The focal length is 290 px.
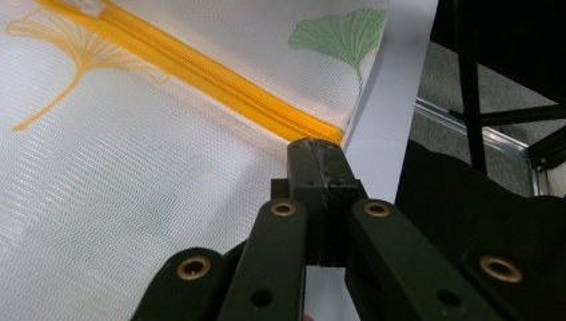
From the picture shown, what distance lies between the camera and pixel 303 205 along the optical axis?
0.076 meters

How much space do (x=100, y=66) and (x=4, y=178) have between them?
0.173 feet

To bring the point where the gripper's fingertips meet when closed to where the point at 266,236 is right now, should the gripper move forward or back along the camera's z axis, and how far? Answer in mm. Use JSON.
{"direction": "back", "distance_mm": 49}

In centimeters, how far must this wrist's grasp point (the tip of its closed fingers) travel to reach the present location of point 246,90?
4.4

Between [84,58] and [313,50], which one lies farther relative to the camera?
[313,50]

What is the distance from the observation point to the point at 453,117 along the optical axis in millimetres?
1145

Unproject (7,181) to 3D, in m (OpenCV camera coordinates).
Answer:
(-0.086, 0.006, 0.089)

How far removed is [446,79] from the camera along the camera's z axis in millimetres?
1244

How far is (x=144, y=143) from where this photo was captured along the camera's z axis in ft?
0.344

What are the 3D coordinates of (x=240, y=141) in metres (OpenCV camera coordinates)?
(-0.016, -0.008, 0.113)

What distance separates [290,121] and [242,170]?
3.1cm

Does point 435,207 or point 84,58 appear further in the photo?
point 435,207

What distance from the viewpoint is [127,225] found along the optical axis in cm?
9.1

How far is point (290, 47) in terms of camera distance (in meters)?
0.141

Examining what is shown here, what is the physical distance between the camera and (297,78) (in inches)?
5.23

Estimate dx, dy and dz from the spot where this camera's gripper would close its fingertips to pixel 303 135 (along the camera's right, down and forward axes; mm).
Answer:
(-1, -12, 9)

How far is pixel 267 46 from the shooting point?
0.139 m

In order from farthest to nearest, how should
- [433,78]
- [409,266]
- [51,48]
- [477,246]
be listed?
[433,78]
[477,246]
[51,48]
[409,266]

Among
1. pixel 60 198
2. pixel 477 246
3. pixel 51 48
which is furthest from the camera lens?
pixel 477 246

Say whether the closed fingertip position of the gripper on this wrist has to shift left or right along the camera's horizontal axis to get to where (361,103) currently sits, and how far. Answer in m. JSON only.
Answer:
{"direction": "right", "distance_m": 0.029}

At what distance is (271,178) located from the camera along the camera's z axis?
10.8cm

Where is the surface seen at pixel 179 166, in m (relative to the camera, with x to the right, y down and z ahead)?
(-0.037, 0.002, 0.104)

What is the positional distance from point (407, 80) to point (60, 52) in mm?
165

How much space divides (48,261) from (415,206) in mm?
177

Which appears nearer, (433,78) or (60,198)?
(60,198)

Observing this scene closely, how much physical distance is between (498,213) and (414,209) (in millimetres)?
61

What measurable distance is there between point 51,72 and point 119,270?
3.22 inches
